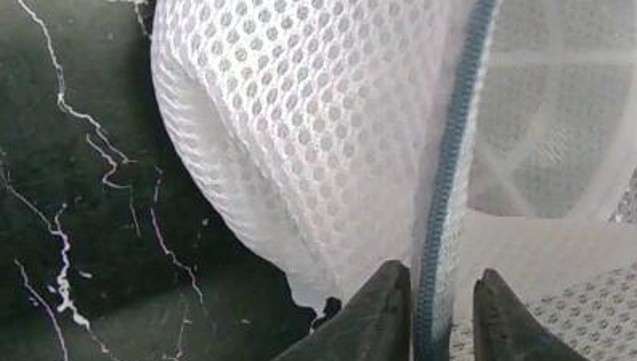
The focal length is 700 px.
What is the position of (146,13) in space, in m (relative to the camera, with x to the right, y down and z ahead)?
(-0.043, -0.043, 0.190)

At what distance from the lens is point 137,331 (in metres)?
0.20

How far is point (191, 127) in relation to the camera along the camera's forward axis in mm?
190

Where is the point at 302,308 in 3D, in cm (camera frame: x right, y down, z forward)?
(-0.4, 4.0, 22.1)

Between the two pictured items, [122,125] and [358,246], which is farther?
[122,125]

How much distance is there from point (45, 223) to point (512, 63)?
143 mm

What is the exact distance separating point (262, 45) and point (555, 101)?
0.332 ft

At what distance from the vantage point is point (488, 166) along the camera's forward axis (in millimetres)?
220

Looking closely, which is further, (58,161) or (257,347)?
(257,347)

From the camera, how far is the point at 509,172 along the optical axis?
0.726ft

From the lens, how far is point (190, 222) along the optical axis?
0.668 ft

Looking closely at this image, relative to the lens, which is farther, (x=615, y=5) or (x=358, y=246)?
(x=615, y=5)

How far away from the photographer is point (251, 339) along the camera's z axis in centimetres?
21.7

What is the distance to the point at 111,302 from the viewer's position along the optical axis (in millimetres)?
200

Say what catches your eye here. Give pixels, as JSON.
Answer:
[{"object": "white mesh laundry bag", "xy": [312, 45]}]

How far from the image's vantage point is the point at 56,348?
197mm

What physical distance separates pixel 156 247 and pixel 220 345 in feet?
0.12
